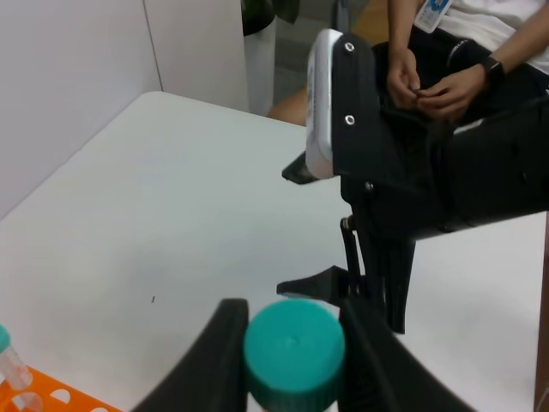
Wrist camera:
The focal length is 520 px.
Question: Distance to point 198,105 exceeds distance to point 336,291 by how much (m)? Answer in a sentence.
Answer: Compared with point 336,291, point 198,105 is farther from the lens by 0.458 meters.

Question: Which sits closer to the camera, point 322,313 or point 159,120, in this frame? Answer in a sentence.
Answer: The nearer to the camera, of point 322,313 and point 159,120, is point 322,313.

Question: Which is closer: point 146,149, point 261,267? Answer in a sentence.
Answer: Out of point 146,149 and point 261,267, closest to the camera is point 261,267.

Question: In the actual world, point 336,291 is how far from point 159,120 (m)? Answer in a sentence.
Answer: The direct distance between point 336,291 and point 159,120 works out to 0.502 meters.

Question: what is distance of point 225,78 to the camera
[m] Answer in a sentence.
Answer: Point 225,78 has a depth from the camera of 1.030 meters.

